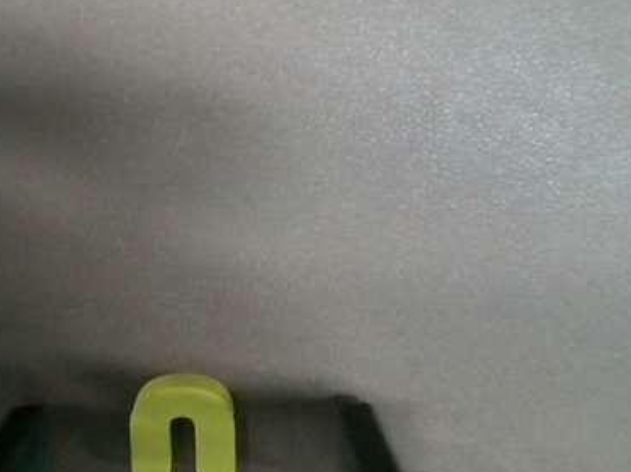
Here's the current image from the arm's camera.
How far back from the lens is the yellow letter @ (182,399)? 5.6 in, roughly.
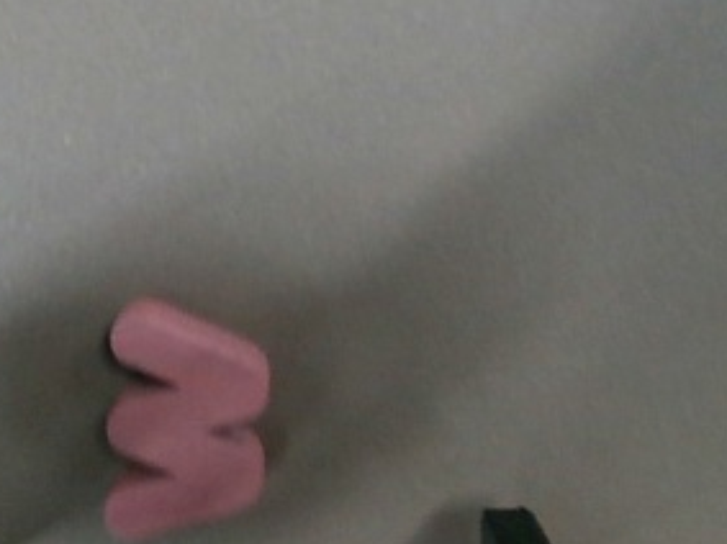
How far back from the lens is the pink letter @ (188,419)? 5.9 in, roughly.
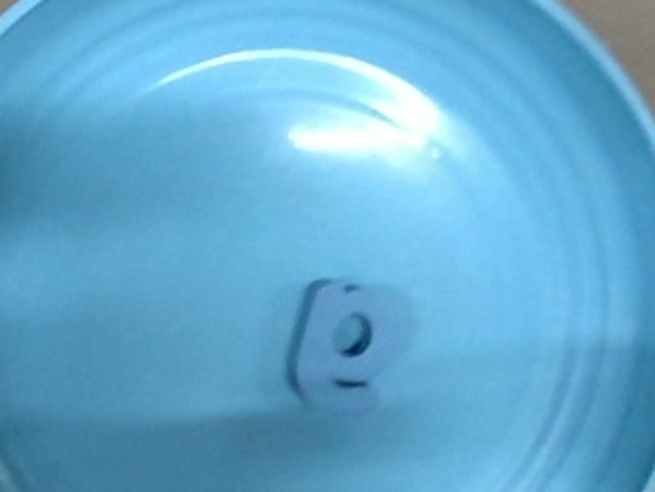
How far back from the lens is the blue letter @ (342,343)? 8.7 in, roughly.
